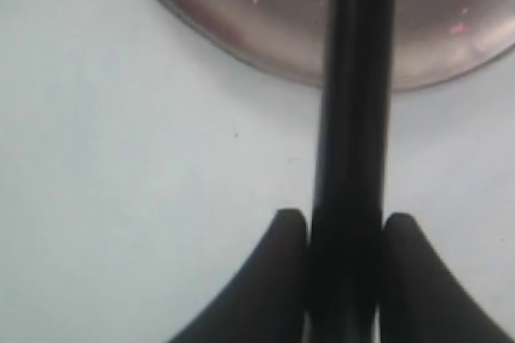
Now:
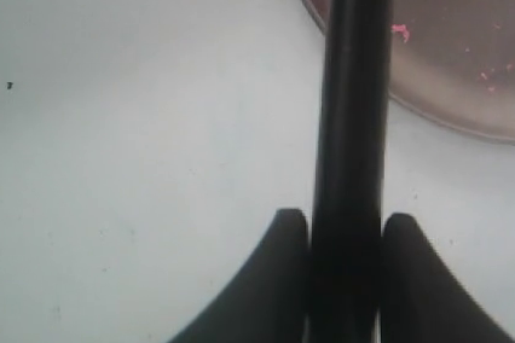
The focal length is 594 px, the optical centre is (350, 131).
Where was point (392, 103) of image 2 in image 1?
[249, 67]
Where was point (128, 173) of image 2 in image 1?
out of view
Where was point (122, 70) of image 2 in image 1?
out of view
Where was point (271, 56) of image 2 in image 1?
[107, 30]
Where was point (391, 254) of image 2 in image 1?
on the gripper
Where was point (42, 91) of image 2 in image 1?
out of view
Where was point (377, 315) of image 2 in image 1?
on the gripper
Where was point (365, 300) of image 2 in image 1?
on the gripper
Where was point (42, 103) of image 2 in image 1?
out of view
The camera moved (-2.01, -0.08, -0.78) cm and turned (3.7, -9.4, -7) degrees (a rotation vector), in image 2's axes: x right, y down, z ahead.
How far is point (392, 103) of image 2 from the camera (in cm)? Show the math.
Match in image 1: (249, 67)
Lens distortion: small
With the camera's turn undone = (249, 67) rotated by (-3.7, 9.4, 7) degrees = (354, 100)
Shift in x = 354 - 392 = -38 px
Pixels from centre = 354 - 350 = 4 px
Depth = (focal length * move right - pixels from centre * move ahead) / shift = (594 * (-2.01) - 4 * (-0.78)) / (-38) = (-1193.94 - (-3.12)) / (-38) = -1190.82 / (-38) = 31.3 cm
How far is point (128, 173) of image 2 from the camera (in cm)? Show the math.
Match in image 1: out of view, so can't triangulate
Depth ≈ 30.3 cm
